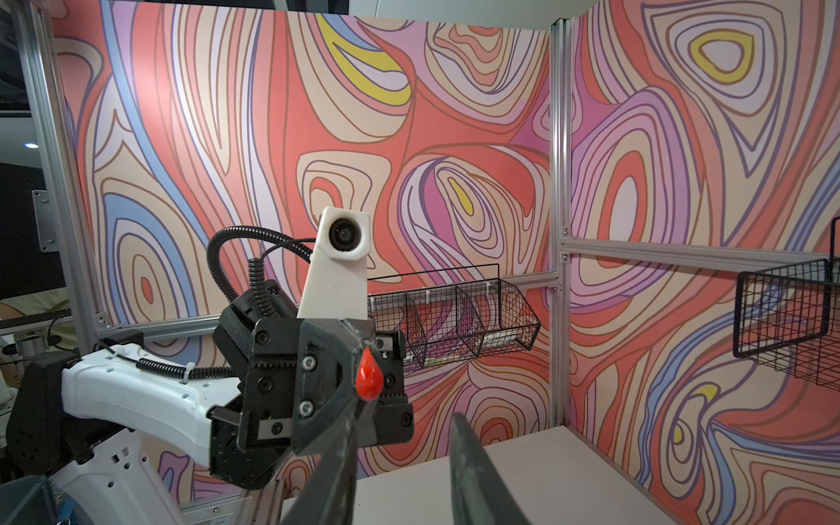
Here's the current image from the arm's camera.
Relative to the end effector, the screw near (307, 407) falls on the left.
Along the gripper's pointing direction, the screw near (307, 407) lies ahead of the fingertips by 42 mm.
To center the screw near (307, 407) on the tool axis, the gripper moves 52 mm to the left and 44 mm down.
